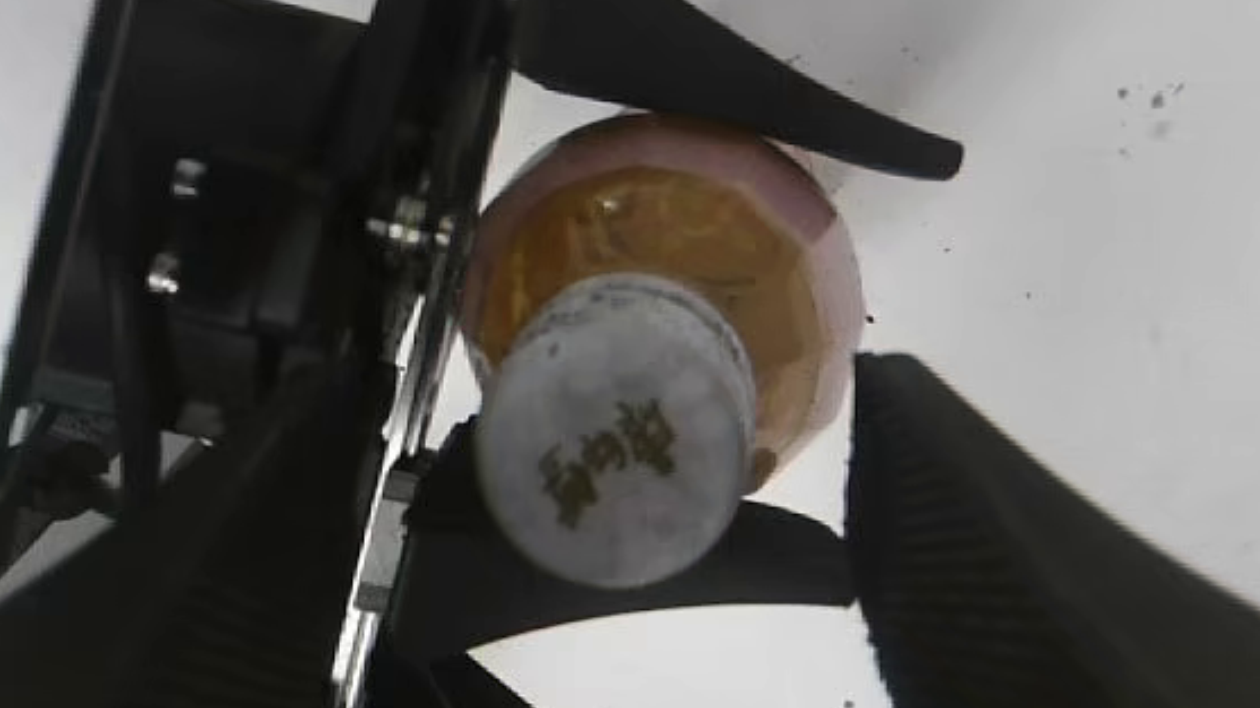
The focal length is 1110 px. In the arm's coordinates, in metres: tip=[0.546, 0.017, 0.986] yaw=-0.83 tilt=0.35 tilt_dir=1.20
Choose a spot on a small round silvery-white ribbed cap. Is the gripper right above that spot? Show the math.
Small round silvery-white ribbed cap: pixel (618, 421)
Where the gripper would land: (605, 444)
Offset right in the image ≈ 0.003 m
Offset up in the image ≈ 0.006 m
Image right, in the arm's axes = (cos(yaw), sin(yaw)) = (cos(-0.83), sin(-0.83)) = (0.675, -0.738)
Image up, in the arm's axes = (-sin(yaw), cos(yaw)) = (0.738, 0.675)
Move = offset right × image right + offset up × image up = 0.003 × (0.675, -0.738) + 0.006 × (0.738, 0.675) = (0.006, 0.002) m
New position = tip + move = (0.546, 0.017) + (0.006, 0.002) = (0.552, 0.019) m
Length of the move = √(0.006² + 0.002²) = 0.006 m
Lined up (within 0.02 m)? 0.006 < 0.02, so yes
